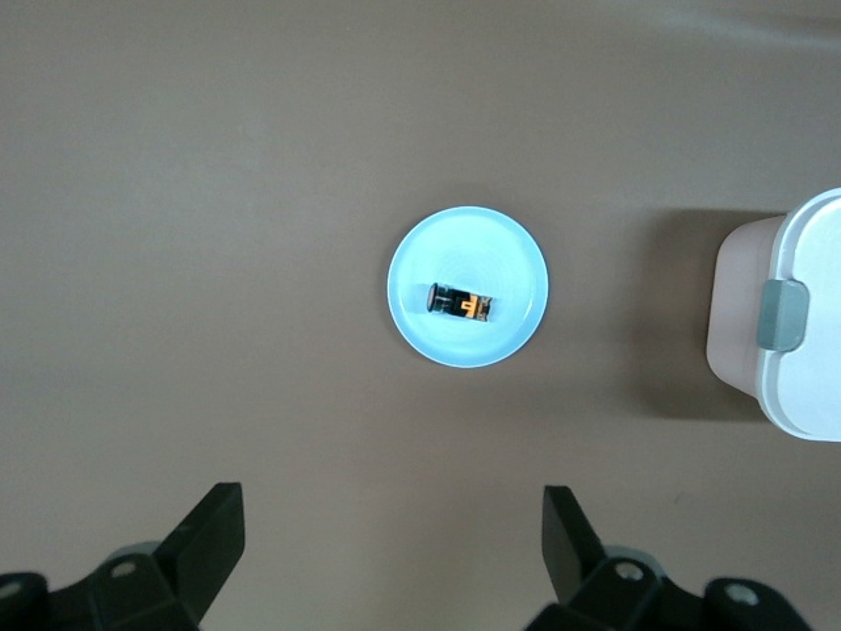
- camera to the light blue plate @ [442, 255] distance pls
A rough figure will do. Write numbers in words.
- sixty centimetres
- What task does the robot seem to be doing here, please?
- The open gripper seems to be either about to pick up the small dark item on the plate or to have just placed it there.
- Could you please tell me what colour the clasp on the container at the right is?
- Grey, slightly bluish
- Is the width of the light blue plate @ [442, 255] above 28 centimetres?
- nope
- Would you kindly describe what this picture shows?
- A small black cylindrical object with orange markings lies on a round light blue plate on a plain greyish surface, with a white lidded container partly in view at the right and two black gripper fingers at the bottom.
